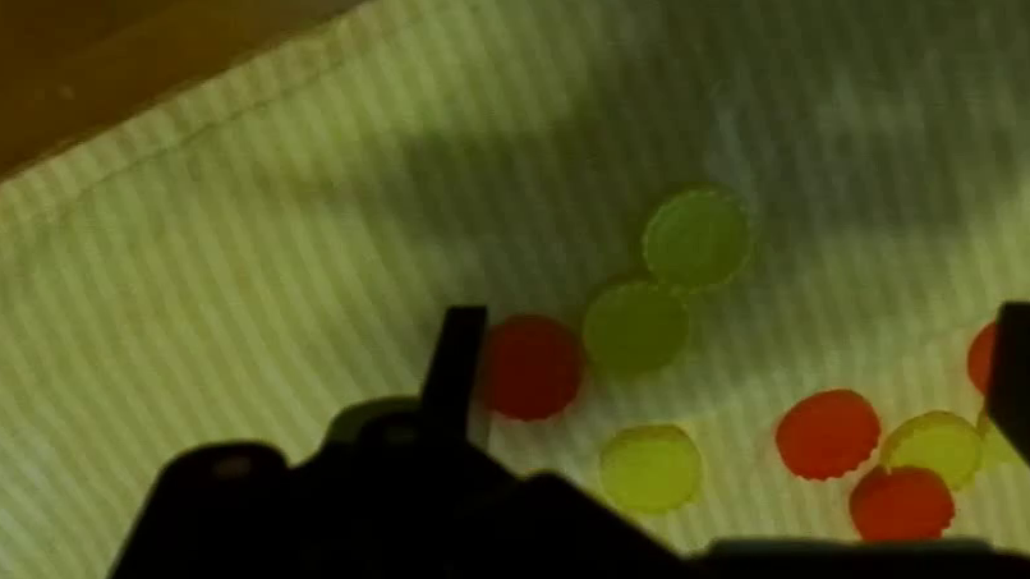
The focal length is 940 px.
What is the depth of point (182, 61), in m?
0.243
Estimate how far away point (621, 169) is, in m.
0.250
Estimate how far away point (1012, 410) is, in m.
0.152
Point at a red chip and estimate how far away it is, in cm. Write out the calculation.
Position in the image: (904, 504)
Edges: (849, 504), (955, 504)
Size in pixels = 955 - 849 = 106 px
Actual size ~ 3.3 cm
Depth = focal length * actual size / size in pixels = 940 * 3.3 / 106 = 29.3 cm
